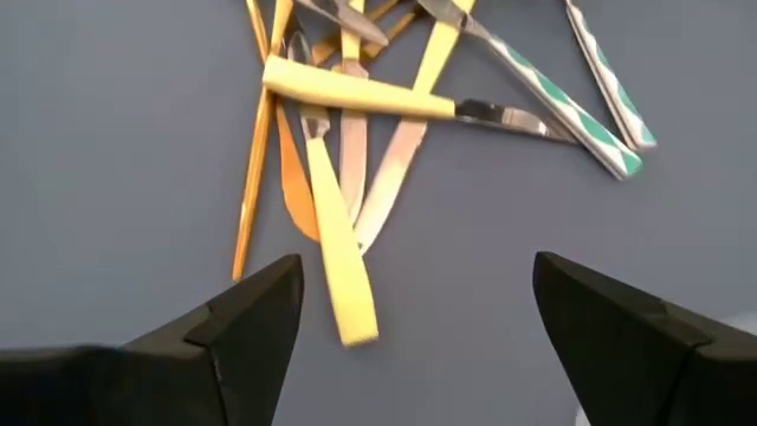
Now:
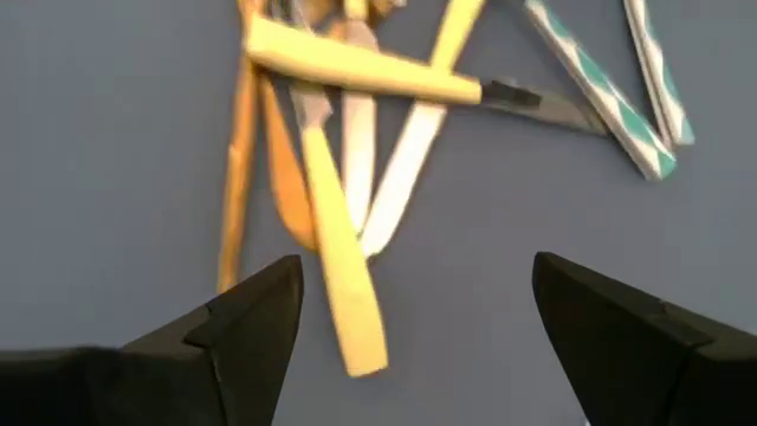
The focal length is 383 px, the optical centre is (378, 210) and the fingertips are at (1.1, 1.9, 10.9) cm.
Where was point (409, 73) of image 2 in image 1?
[394, 96]
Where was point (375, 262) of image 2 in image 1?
[368, 252]
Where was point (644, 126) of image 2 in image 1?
[606, 132]
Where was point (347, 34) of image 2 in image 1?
[344, 69]
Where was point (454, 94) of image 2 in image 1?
[432, 110]
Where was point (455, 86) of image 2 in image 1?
[433, 105]
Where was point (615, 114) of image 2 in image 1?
[577, 122]
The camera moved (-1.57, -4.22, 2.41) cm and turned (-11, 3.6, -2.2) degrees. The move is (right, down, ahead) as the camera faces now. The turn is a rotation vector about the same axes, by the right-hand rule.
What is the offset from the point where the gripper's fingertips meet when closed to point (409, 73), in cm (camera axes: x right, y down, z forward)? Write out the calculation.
Match in image 1: (394, 96)
Lens distortion: small
Corrected for the turn = (394, 96) rotated by (11, -3.6, 2.2) degrees = (376, 10)
Disparity in y = 10 - 73 = -63 px
Pixels from centre = 10 - 210 = -200 px
Depth = (focal length * move down - pixels from centre * move ahead) / disparity = (383 * (-4.22) - (-200) * 2.41) / (-63) = (-1616.26 - (-482)) / (-63) = -1134.26 / (-63) = 18.0 cm
Right of the camera = (x - centre x) * depth / focal length = (409 - 378) * 18.0 / 383 = 1.5 cm
Down from the camera = (y - centre y) * depth / focal length = (73 - 210) * 18.0 / 383 = -6.4 cm
From the fingertips = (right, down, depth) - fingertips = (1.5, -6.4, 18.0) - (1.1, 1.9, 10.9) = (0.4, -8.3, 7.1) cm
Between the fingers? no
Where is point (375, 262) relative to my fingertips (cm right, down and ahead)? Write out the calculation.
Match in image 1: (368, 252)
Lens distortion: small
Corrected for the turn = (368, 252) rotated by (11, -3.6, 2.2) degrees = (344, 177)
Disparity in y = 177 - 262 = -85 px
Pixels from centre = 177 - 210 = -33 px
Depth = (focal length * move down - pixels from centre * move ahead) / disparity = (383 * (-4.22) - (-33) * 2.41) / (-85) = (-1616.26 - (-79.53)) / (-85) = -1536.73 / (-85) = 18.1 cm
Right of the camera = (x - centre x) * depth / focal length = (375 - 378) * 18.1 / 383 = -0.1 cm
Down from the camera = (y - centre y) * depth / focal length = (262 - 210) * 18.1 / 383 = 2.5 cm
From the fingertips = (right, down, depth) - fingertips = (-0.1, 2.5, 18.1) - (1.1, 1.9, 10.9) = (-1.2, 0.6, 7.2) cm
Between the fingers? no
